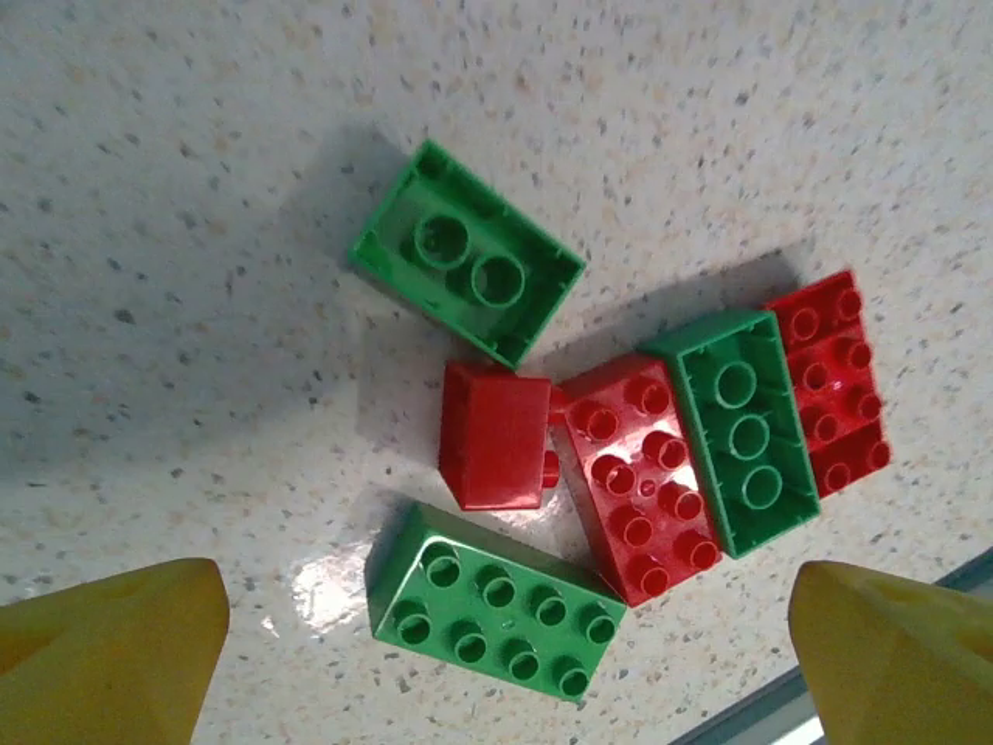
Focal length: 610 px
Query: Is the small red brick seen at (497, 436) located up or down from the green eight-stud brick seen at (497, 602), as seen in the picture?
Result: up
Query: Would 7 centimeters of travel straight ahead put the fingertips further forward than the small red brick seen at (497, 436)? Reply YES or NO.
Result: YES
